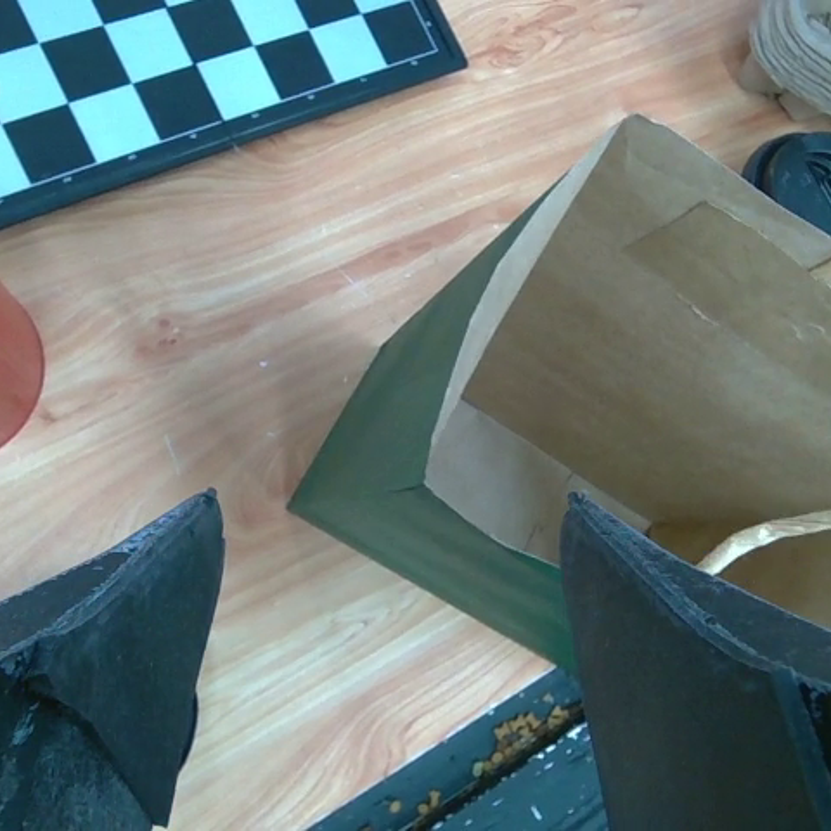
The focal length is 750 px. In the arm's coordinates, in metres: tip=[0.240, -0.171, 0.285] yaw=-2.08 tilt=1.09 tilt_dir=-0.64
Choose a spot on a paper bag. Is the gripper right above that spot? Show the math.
Paper bag: pixel (636, 364)
Going straight down, the gripper lands at: (268, 542)
Offset right in the picture: about 0.124 m
Offset up in the picture: about 0.066 m
Picture right, in the arm's axes = (cos(yaw), sin(yaw)) = (cos(-2.08), sin(-2.08)) = (-0.487, -0.873)
Picture up, in the arm's axes = (-sin(yaw), cos(yaw)) = (0.873, -0.487)
Move = offset right * picture right + offset up * picture up = 0.124 * (-0.487, -0.873) + 0.066 * (0.873, -0.487) = (-0.003, -0.140) m
New position = tip + move = (0.240, -0.171) + (-0.003, -0.140) = (0.237, -0.311) m
Distance to move = sqrt((-0.003)^2 + (-0.140)^2) = 0.140 m
Lined up (within 0.02 m)? 0.140 >= 0.02, so no
